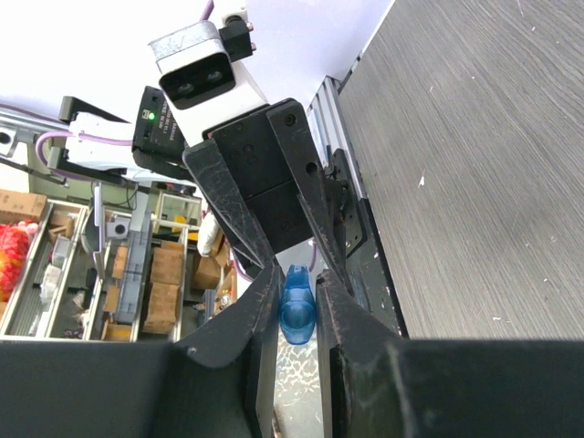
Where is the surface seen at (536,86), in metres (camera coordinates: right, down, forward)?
(0.225, -0.122, 0.355)

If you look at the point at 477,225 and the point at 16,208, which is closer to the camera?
the point at 477,225

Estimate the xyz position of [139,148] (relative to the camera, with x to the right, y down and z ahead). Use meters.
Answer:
(-0.123, -0.057, 0.323)

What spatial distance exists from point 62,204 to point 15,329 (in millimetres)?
1318

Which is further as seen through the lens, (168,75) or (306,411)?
(306,411)

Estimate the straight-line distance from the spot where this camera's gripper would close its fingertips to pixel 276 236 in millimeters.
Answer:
112

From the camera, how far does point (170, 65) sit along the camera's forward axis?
21.0 cm

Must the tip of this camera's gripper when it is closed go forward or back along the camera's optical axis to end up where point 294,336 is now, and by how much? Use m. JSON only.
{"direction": "back", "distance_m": 0.022}

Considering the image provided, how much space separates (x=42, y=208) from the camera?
399.3 centimetres

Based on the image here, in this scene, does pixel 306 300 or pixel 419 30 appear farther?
pixel 419 30

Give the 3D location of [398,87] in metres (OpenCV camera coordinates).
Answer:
(0.154, -0.190, 0.567)

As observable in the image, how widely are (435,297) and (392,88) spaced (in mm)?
321

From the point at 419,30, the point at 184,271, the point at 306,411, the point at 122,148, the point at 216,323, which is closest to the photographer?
the point at 216,323

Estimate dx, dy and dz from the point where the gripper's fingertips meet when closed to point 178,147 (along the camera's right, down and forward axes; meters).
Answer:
(-0.094, -0.078, 0.175)

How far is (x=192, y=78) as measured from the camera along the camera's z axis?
22.5 cm

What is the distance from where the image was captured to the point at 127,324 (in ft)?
12.03

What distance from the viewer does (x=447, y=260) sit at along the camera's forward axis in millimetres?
414

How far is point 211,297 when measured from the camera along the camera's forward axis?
13.675ft

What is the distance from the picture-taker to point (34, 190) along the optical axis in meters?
4.13

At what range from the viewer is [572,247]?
0.975ft

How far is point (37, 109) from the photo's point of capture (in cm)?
80.7

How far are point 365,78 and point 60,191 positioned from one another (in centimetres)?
439.9

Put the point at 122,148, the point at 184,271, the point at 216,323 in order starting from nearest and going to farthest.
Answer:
1. the point at 216,323
2. the point at 122,148
3. the point at 184,271

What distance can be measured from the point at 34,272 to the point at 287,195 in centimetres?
424.8

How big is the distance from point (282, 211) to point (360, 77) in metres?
0.51

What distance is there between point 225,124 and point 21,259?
420.9 centimetres

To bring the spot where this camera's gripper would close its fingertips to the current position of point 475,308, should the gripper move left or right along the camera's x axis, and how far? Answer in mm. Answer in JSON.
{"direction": "right", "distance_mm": 174}
